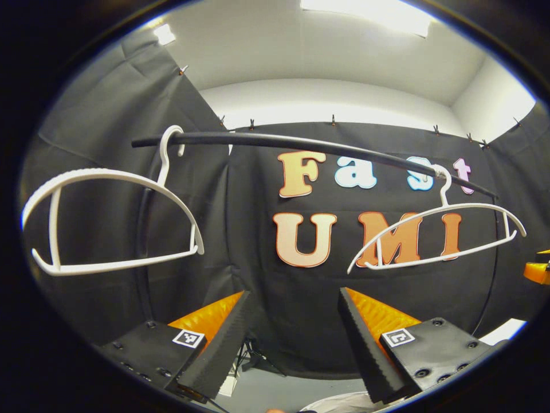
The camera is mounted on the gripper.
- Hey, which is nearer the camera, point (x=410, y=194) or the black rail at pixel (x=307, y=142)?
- the black rail at pixel (x=307, y=142)
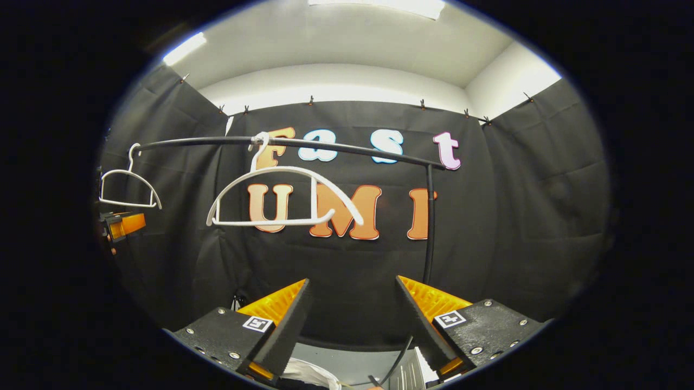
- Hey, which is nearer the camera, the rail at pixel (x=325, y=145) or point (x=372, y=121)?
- the rail at pixel (x=325, y=145)
